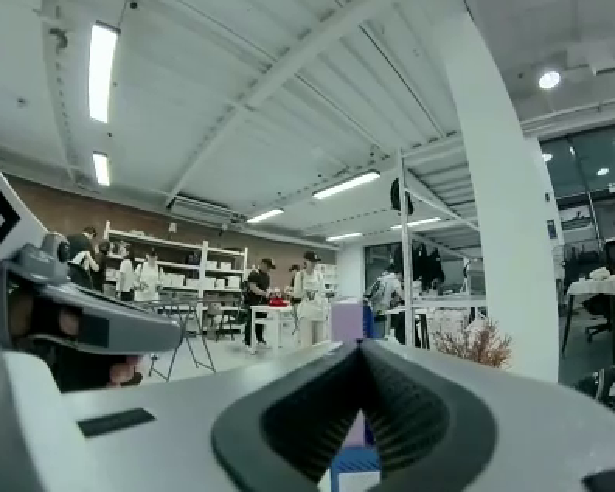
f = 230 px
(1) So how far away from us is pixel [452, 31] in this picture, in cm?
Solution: 84.8 cm.
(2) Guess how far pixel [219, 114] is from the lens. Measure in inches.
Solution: 94.2 in.
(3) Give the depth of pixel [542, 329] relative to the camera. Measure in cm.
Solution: 52.1 cm.
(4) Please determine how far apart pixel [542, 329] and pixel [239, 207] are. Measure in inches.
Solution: 218.9 in.
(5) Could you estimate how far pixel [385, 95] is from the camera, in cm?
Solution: 190.3 cm.
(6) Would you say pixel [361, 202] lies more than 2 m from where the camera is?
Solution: Yes.
